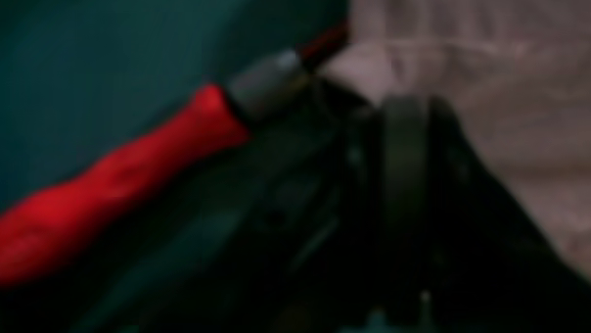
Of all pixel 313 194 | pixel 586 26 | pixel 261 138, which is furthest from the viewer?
pixel 261 138

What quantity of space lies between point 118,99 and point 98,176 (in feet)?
0.069

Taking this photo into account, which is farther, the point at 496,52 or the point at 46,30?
the point at 46,30

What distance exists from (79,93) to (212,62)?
0.119 feet

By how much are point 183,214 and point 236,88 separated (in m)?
0.040

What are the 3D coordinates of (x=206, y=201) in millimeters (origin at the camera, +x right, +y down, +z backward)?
(-24, 10, -157)

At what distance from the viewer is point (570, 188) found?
130mm

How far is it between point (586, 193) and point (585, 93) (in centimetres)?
2.7

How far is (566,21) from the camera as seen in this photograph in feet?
0.396

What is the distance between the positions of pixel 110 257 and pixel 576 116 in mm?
135

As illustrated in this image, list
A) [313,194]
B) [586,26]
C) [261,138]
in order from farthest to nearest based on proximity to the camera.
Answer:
[261,138], [586,26], [313,194]

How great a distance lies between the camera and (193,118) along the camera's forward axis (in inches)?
5.72

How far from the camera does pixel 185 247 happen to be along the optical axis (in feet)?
0.529

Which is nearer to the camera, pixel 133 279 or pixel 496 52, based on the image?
pixel 496 52

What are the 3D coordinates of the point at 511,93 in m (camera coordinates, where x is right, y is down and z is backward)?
(0.053, -0.018, -0.125)

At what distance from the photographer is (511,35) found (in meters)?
0.123

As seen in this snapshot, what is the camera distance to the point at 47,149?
158 millimetres

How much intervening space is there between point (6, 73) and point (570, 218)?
6.00 inches

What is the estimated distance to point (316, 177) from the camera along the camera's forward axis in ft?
0.282

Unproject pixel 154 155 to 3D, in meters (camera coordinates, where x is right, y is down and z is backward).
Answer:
(-0.036, -0.003, -0.149)

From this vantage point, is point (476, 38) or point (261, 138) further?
point (261, 138)

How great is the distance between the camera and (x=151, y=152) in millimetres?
149

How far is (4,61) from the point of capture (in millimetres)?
154
